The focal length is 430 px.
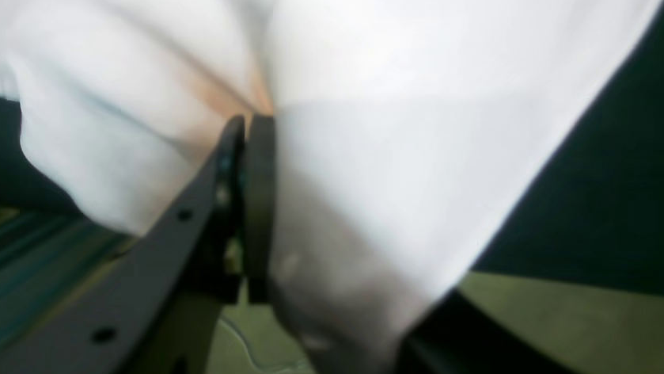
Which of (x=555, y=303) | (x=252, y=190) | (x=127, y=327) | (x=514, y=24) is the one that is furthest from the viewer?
(x=555, y=303)

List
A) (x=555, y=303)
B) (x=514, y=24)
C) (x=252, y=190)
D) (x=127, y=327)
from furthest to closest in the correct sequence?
1. (x=555, y=303)
2. (x=514, y=24)
3. (x=252, y=190)
4. (x=127, y=327)

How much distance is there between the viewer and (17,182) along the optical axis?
0.602 feet

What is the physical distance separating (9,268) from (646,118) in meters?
0.364

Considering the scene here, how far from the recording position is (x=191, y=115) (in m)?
0.146

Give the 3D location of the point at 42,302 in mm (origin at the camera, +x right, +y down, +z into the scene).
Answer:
(-219, 88, 303)

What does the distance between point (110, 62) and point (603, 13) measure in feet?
0.503

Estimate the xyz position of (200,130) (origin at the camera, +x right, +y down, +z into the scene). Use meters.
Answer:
(-0.046, -0.020, 0.146)

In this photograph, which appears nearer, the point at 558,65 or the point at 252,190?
the point at 252,190

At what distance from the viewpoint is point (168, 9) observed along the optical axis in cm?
13.9

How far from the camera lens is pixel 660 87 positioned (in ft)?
0.501

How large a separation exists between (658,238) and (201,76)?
17.3 cm

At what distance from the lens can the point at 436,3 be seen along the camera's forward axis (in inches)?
5.28

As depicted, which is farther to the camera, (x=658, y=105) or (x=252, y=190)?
(x=658, y=105)

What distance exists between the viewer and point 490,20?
0.135 meters

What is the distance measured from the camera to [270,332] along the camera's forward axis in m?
1.077

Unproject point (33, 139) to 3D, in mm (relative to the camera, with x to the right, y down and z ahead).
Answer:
(-114, -18, 152)

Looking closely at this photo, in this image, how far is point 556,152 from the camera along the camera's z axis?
16.3 cm

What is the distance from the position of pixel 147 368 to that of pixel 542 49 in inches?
5.29

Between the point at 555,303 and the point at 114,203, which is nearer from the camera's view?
the point at 114,203

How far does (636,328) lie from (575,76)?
1009mm

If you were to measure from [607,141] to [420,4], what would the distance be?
8.1 cm

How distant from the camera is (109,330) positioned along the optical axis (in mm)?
58
